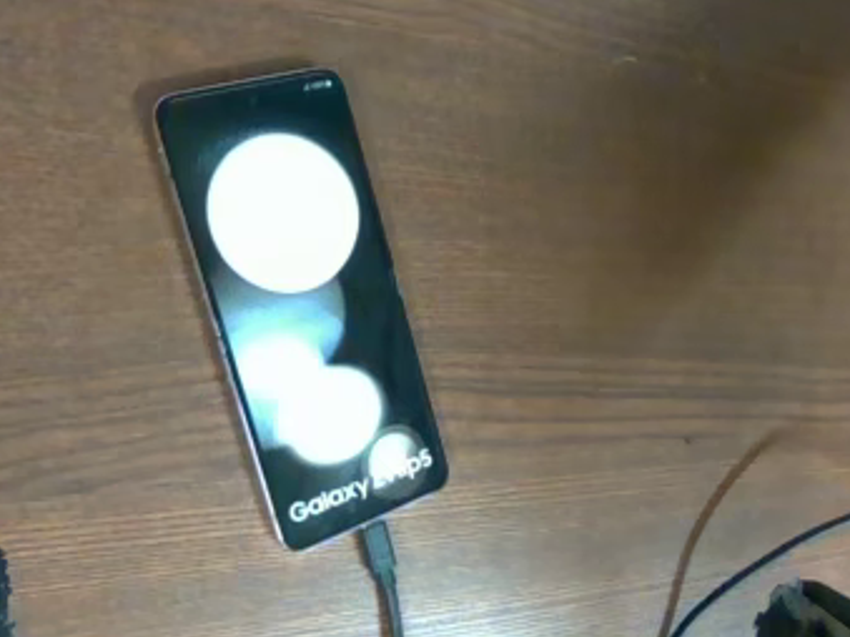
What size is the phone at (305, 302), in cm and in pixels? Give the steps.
Physical size: about 16.4 cm
Edges: (243, 82), (367, 521)
Apparent size = sqrt((367 - 243)^2 + (521 - 82)^2) = 456 px
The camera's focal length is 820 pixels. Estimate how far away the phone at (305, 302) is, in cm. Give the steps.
Depth = focal length * physical size / apparent size = 820 * 16.4 / 456 = 29.5 cm
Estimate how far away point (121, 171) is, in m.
0.273
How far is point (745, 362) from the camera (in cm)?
40.2
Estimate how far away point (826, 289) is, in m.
0.431
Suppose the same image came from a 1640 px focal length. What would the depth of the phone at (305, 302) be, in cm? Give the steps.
Depth = focal length * physical size / apparent size = 1640 * 16.4 / 456 = 59.0 cm
